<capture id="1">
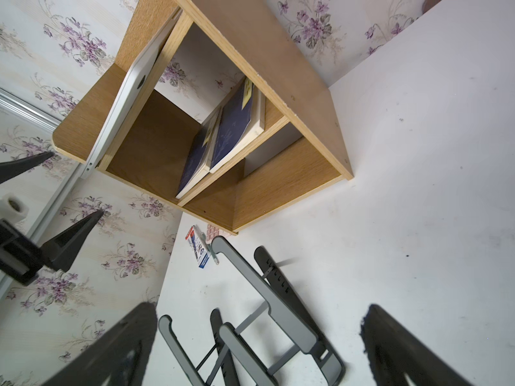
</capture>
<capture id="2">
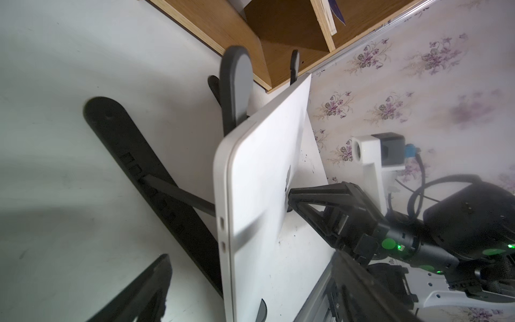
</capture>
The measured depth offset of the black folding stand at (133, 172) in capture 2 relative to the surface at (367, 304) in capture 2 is eighty-two millimetres.
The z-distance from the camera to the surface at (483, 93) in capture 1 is two hundred eighty-eight millimetres.
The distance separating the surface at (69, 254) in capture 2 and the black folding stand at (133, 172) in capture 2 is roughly sixty-one millimetres.
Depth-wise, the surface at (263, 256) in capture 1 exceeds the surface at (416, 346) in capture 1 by three hundred eighty millimetres.
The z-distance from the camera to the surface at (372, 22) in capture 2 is three hundred thirty-six millimetres.
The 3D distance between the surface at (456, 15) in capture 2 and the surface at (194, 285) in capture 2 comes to one thousand seventy-eight millimetres.
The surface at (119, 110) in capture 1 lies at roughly two hundred nineteen millimetres from the camera.
